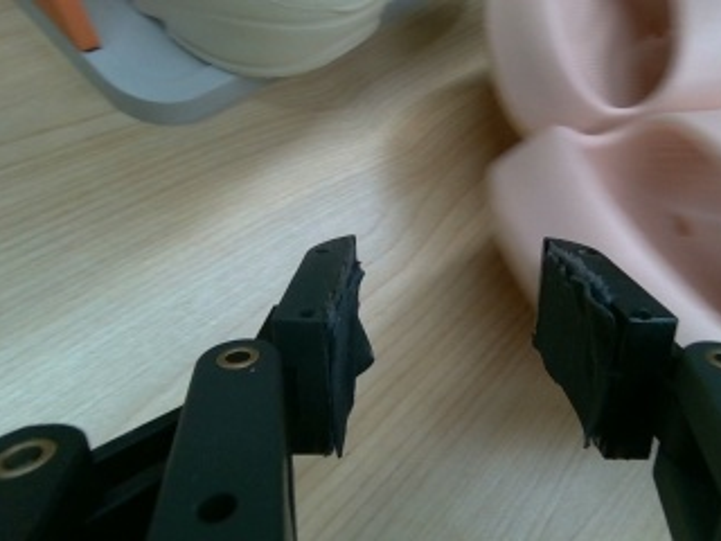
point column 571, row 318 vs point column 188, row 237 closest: point column 571, row 318
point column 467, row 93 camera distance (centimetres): 23
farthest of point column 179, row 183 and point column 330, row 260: point column 179, row 183
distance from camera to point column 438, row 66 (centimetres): 23
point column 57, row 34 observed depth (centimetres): 17
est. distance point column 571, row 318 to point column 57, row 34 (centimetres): 19
